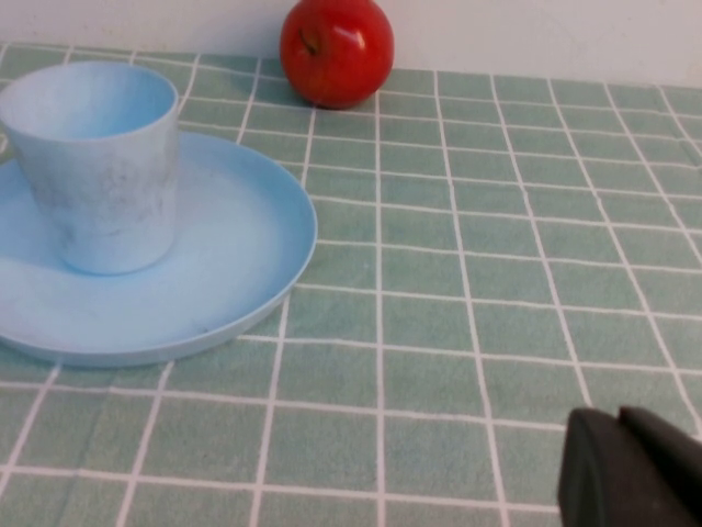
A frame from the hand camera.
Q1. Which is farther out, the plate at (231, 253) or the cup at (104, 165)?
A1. Looks like the plate.

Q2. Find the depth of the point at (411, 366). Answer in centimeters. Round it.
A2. The depth is 33 cm.

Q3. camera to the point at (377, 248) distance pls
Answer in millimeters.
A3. That's 394 mm.

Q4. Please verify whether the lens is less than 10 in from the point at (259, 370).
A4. Nope

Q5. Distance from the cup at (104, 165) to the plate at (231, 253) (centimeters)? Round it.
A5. I'd say 10 cm.

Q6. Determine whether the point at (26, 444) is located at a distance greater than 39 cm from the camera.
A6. Nope

